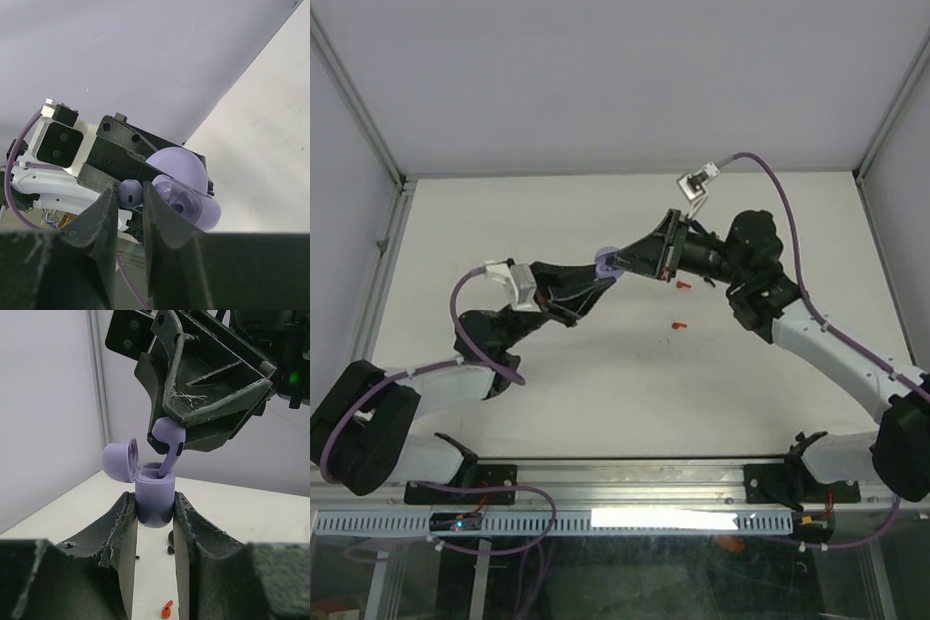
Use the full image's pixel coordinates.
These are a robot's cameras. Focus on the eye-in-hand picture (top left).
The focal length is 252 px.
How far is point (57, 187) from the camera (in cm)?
40.3
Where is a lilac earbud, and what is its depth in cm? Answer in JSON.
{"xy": [131, 191], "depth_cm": 14.2}
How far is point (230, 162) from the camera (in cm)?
54.7
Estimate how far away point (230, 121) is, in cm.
60.2
